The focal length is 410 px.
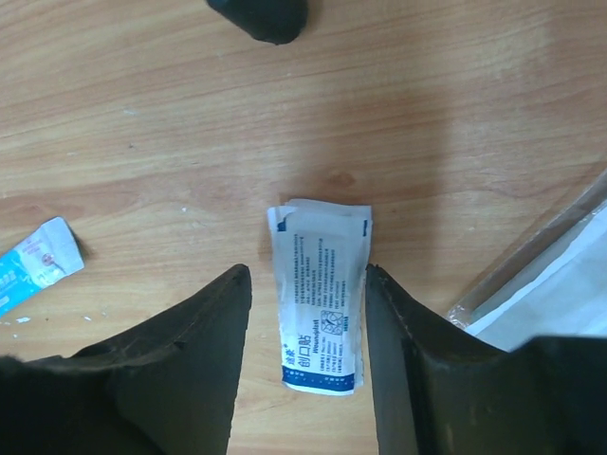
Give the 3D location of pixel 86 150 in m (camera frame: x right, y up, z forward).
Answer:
(-0.084, 0.030, 0.161)

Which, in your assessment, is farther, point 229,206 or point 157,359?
point 229,206

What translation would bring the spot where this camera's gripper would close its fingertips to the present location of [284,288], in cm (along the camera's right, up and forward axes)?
(-0.7, -0.6, 0.3)

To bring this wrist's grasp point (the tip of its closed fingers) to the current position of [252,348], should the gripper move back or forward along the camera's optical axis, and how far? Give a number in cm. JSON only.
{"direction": "forward", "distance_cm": 3.1}

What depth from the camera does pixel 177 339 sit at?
0.272 ft

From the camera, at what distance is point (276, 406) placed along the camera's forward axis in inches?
7.52

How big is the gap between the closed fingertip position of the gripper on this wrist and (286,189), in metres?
0.032

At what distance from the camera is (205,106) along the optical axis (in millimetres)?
143

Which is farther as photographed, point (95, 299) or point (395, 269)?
point (95, 299)

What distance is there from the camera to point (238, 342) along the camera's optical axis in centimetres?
13.0

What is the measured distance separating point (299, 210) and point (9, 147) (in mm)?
124

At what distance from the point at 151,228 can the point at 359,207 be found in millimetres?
86

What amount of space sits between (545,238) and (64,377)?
14.0 cm

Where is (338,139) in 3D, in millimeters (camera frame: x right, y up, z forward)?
(12, 30, 137)

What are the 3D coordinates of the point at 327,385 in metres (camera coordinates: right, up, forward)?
(0.010, -0.064, 0.165)

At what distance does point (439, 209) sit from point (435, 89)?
0.131 ft

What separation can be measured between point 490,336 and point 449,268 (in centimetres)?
2.8

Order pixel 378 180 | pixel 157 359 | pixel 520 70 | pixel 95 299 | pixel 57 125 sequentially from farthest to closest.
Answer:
pixel 95 299, pixel 57 125, pixel 378 180, pixel 520 70, pixel 157 359

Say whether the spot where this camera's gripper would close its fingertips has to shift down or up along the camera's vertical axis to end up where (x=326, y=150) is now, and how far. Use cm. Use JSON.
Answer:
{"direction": "up", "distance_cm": 4.4}

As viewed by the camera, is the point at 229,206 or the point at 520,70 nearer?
the point at 520,70

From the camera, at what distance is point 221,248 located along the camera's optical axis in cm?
16.4

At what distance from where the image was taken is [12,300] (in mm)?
194

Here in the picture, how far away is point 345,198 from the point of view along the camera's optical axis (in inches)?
5.70

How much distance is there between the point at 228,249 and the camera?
0.164m

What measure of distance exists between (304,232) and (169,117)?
0.211 feet

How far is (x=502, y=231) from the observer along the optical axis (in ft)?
0.448

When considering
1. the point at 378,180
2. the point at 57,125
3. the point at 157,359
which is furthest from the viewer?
the point at 57,125
